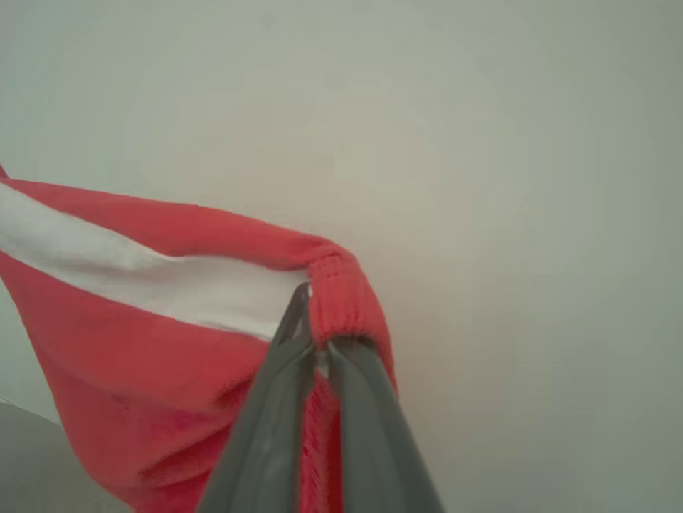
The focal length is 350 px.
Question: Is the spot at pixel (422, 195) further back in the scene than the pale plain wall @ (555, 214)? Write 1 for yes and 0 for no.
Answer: 1

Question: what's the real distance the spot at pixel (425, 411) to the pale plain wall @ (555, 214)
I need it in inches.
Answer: 8 in or so.

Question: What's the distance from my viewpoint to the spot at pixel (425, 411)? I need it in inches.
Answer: Maybe 12 in.

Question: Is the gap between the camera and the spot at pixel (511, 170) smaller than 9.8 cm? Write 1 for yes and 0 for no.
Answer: 0

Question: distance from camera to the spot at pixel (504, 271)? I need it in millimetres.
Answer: Close to 249 mm.

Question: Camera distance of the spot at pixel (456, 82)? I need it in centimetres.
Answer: 26 cm or so.

